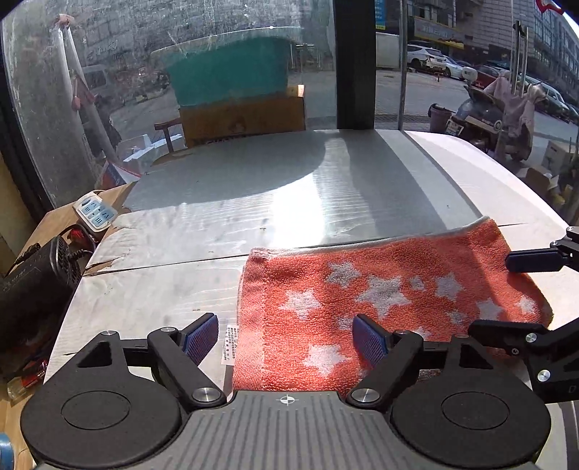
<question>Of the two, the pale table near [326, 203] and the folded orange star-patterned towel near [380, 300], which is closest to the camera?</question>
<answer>folded orange star-patterned towel</answer>
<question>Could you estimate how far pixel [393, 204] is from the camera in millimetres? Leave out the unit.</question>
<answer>282</answer>
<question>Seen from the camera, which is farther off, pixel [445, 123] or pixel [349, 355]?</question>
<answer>pixel [445, 123]</answer>
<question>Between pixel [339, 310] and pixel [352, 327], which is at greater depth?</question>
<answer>pixel [339, 310]</answer>
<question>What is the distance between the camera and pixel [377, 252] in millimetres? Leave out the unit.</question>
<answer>203</answer>
